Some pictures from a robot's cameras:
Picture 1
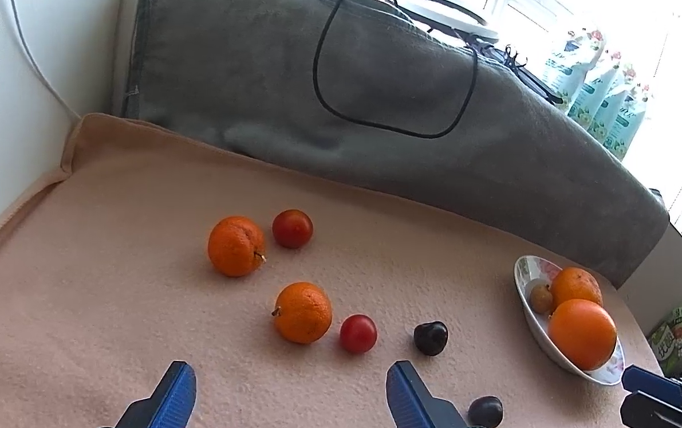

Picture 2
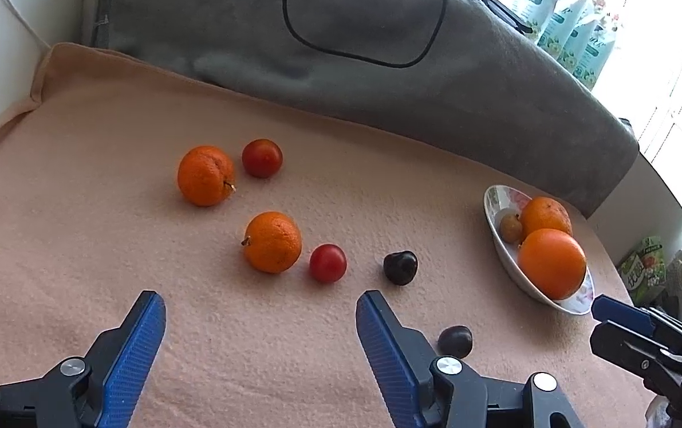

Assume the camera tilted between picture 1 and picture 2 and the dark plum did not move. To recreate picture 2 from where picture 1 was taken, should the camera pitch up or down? down
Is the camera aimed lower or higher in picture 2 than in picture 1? lower
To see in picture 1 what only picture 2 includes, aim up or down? down
